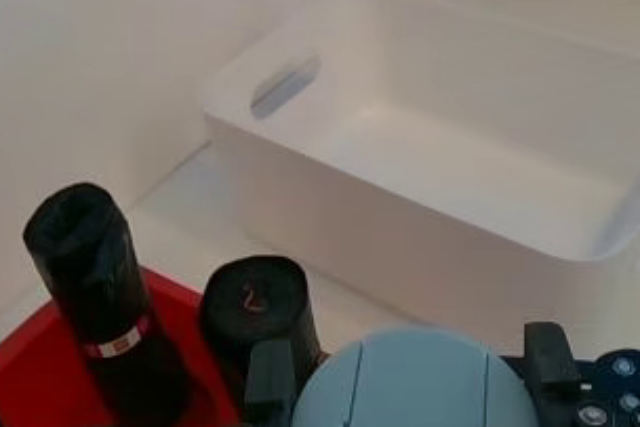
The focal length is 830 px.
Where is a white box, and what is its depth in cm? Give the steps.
Pixel: (472, 167)
Edge pixels: (384, 302), (487, 15)
Apparent size = √((487 - 384)² + (302 - 15)²) = 305 px
Physical size ≈ 21.8 cm
Distance from the camera = focal length · physical size / apparent size = 830 · 21.8 / 305 = 59.3 cm
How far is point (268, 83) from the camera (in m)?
0.611
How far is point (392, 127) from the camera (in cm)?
68.6
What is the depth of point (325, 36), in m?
0.648
